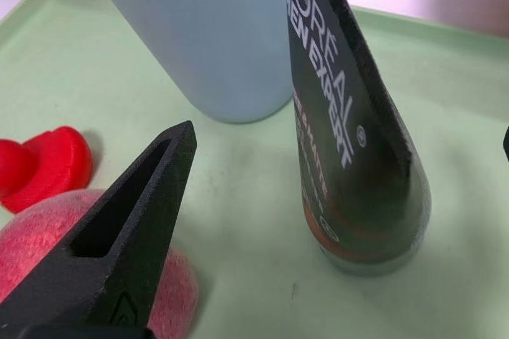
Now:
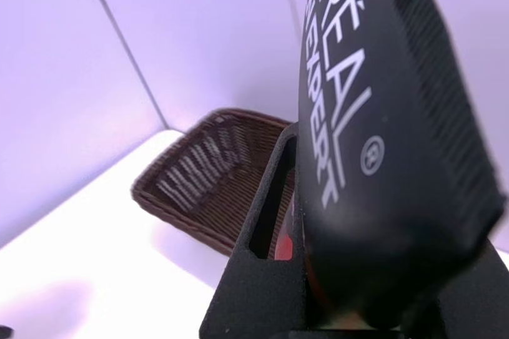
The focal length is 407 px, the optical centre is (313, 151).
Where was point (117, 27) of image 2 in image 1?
out of view
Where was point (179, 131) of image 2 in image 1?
out of view
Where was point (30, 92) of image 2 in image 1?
out of view
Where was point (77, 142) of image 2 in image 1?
out of view
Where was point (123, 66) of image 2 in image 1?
out of view
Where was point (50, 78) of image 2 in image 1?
out of view
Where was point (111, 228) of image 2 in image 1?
out of view
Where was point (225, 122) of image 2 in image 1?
out of view
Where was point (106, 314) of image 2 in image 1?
out of view
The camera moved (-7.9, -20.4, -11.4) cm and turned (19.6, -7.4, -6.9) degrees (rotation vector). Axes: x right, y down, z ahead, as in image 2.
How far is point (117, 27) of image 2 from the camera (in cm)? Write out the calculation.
Same point in image 1: out of view, so can't triangulate
Depth by eye ≈ 68.1 cm
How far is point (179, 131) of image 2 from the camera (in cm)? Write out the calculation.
Same point in image 1: out of view, so can't triangulate
Depth by eye ≈ 79.8 cm
